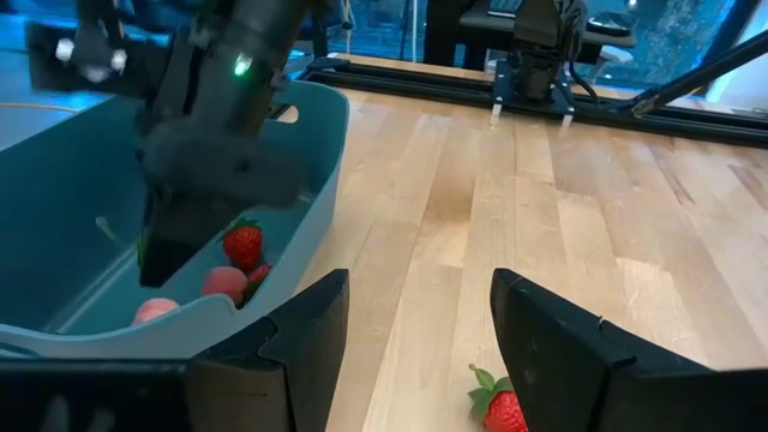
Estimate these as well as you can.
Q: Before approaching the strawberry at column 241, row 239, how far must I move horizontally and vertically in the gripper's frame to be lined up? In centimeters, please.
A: 13.2 cm left, 7.0 cm down.
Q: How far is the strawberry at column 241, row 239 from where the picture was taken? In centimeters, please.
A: 32.3 cm.
